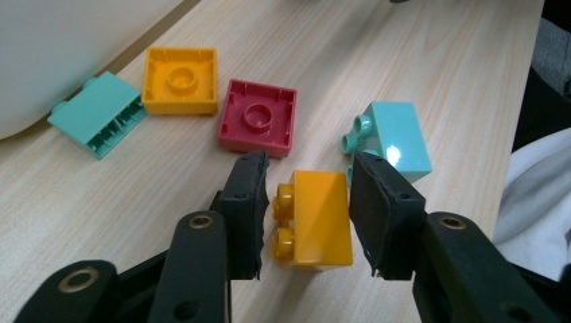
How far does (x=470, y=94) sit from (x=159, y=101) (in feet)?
0.566

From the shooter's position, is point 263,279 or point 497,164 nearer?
point 263,279

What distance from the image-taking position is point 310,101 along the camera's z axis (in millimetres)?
154

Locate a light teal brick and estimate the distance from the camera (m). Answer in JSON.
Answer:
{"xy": [393, 137], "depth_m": 0.114}

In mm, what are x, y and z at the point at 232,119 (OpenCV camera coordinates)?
(-24, -19, 133)

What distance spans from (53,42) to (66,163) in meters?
0.048

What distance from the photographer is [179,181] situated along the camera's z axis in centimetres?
12.7

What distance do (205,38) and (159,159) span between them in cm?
7.5

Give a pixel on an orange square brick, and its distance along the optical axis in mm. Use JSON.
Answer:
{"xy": [182, 80], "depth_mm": 139}

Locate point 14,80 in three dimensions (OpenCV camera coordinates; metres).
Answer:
(-0.094, -0.028, 0.100)

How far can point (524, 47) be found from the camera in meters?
0.200

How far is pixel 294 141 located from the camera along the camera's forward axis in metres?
0.143

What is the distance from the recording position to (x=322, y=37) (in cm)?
17.5

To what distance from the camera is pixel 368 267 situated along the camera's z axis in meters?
0.124

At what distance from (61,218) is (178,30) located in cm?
11.0

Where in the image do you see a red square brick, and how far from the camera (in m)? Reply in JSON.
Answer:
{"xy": [259, 116], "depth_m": 0.136}

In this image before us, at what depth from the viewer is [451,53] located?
186 mm

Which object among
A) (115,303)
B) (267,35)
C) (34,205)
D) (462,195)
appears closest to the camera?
(115,303)

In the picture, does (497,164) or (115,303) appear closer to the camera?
(115,303)

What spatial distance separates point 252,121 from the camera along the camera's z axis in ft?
0.443
